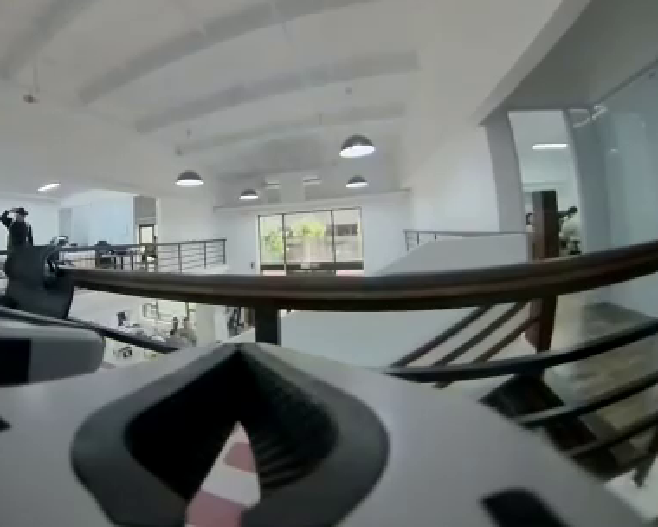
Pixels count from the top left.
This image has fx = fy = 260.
The camera is separated from pixel 444,71 by 9.3 feet.
Of pixel 354,319 and pixel 388,201, the lower depth value goes to pixel 354,319.
Along the camera's viewing axis, pixel 80,91 is 7.5 feet out.
Pixel 454,300 and pixel 354,319 are 4.5 feet apart.
A string stretched from pixel 184,212 to pixel 388,201 would measure 16.1 feet.
From where the picture was taken, pixel 94,49 is about 5.6 feet away.
Of pixel 454,300 and pixel 184,212, the more remote from the camera is pixel 184,212.
Pixel 80,91 lies at a distance from pixel 444,71 of about 17.8 feet.
